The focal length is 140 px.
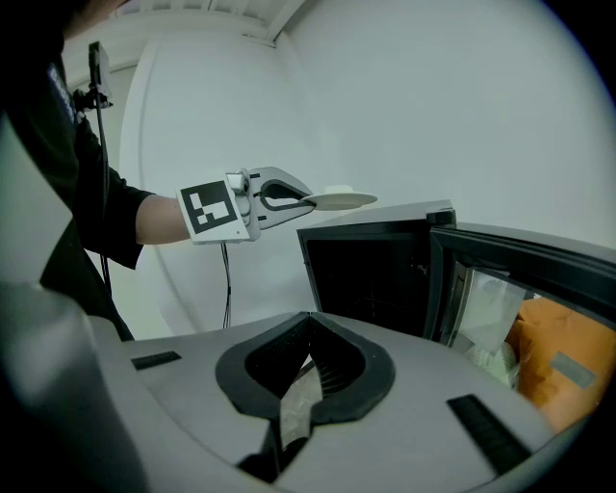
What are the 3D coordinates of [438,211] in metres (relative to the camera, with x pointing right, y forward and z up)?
(0.156, 0.139, 0.038)

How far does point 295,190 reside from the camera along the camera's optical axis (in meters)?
0.23

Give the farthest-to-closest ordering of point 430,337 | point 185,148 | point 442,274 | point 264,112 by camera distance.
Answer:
1. point 264,112
2. point 185,148
3. point 430,337
4. point 442,274

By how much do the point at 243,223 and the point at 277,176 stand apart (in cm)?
9.6

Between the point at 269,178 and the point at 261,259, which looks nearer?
the point at 269,178

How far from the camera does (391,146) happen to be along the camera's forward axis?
57.4 cm

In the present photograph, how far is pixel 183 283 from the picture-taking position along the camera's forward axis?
1.647ft

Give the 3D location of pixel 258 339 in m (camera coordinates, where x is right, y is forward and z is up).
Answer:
(-0.026, 0.065, -0.050)

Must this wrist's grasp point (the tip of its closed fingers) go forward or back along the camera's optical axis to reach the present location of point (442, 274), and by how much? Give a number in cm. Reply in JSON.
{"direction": "forward", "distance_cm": 2.4}

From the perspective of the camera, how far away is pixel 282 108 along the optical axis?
759 millimetres

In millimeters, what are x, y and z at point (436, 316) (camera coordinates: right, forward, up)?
(169, 144, -97)

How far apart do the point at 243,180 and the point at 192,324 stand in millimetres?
733

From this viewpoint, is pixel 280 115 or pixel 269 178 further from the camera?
pixel 280 115

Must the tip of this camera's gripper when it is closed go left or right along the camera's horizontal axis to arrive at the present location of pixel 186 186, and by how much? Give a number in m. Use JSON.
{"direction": "left", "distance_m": 0.124}

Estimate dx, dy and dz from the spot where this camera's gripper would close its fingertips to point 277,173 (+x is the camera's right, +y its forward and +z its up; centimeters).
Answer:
(-4.1, 10.5, 16.1)

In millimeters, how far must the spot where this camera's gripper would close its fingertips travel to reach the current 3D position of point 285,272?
701

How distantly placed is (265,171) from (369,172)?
27.14 inches

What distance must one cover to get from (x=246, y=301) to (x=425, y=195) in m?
0.99

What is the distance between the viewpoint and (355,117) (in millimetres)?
632

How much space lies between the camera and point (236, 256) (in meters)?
0.64

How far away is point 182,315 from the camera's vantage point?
49.5cm

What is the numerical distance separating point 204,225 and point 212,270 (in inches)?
22.14

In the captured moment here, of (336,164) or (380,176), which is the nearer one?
(380,176)

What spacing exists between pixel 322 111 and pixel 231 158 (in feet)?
2.13

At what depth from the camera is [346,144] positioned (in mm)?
730

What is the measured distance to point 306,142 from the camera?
2.908 feet

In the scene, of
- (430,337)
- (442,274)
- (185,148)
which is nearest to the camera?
(442,274)
